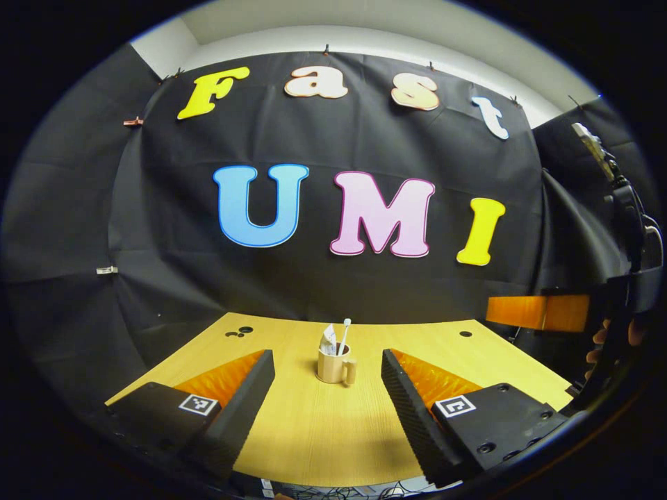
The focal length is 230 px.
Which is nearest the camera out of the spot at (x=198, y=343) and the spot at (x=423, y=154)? It's the spot at (x=198, y=343).
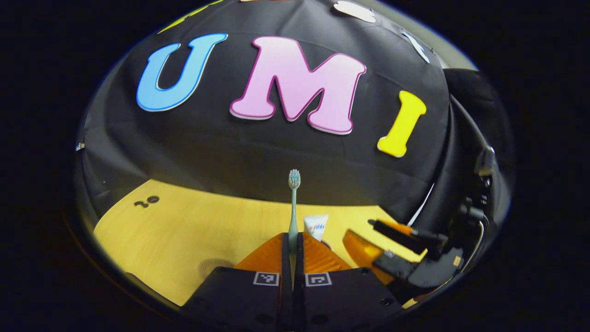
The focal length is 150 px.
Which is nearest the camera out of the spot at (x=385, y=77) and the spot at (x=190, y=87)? It's the spot at (x=190, y=87).
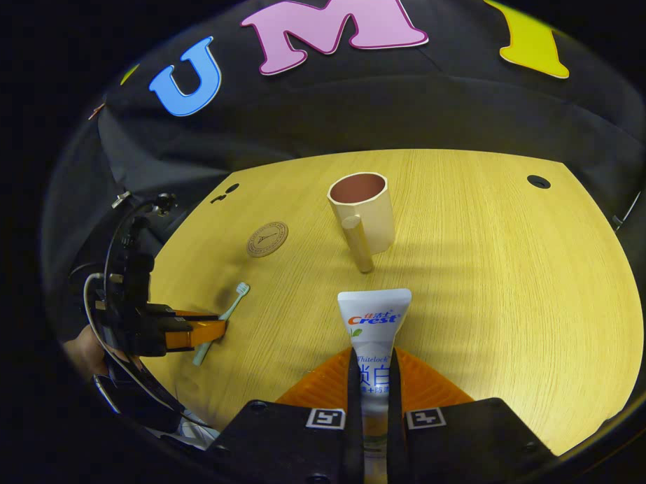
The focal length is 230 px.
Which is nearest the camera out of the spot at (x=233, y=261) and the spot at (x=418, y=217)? It's the spot at (x=418, y=217).
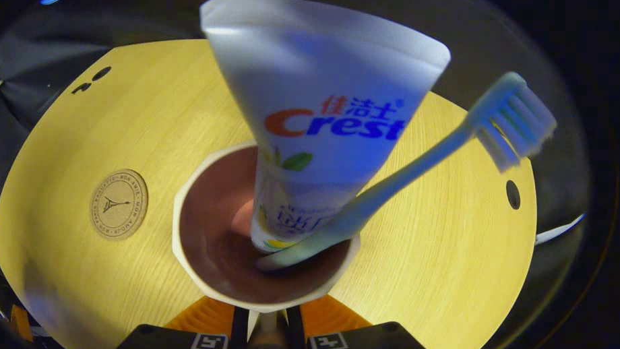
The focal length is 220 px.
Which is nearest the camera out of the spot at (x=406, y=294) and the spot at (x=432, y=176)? It's the spot at (x=406, y=294).
